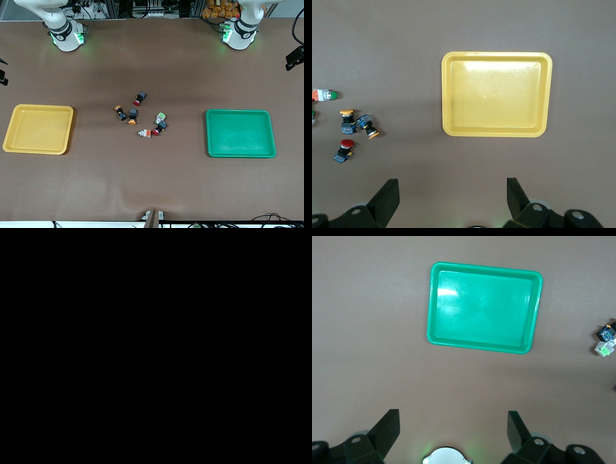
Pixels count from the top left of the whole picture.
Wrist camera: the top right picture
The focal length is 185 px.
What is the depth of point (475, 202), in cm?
67.8
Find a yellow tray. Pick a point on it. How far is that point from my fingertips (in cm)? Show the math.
Where the fingertips would meet: pixel (453, 181), depth ≈ 16.4 cm
Yellow tray: pixel (494, 95), depth ≈ 59.5 cm
Ahead = object depth - fingertip depth = 59.5 - 16.4 = 43.1 cm
Right of the fingertips ≈ 10.8 cm
Down from the fingertips ≈ -12.3 cm
Distance = sqrt(ahead^2 + right^2 + down^2) = sqrt(43.1^2 + 10.8^2 + (-12.3)^2) = 46.1 cm
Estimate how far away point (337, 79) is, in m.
0.600
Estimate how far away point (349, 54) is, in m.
0.582
